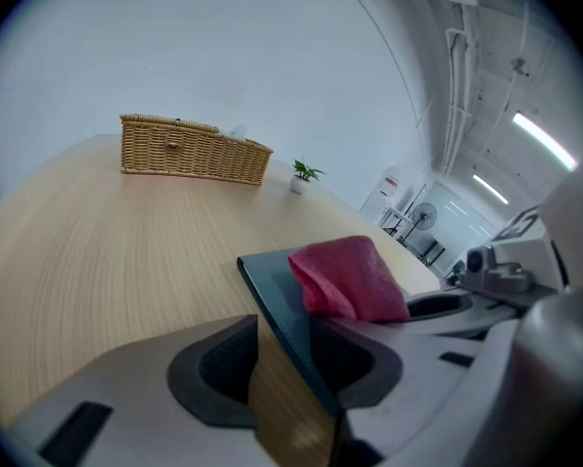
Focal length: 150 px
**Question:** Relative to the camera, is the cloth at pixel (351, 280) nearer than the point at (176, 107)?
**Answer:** yep

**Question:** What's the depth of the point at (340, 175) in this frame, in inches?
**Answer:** 54.1 in

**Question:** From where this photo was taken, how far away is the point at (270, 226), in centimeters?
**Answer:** 23.5 cm

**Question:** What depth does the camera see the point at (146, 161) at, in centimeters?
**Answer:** 18.8 cm

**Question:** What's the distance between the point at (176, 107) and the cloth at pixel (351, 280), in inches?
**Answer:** 35.3 in

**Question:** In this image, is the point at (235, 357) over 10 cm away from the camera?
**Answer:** nope

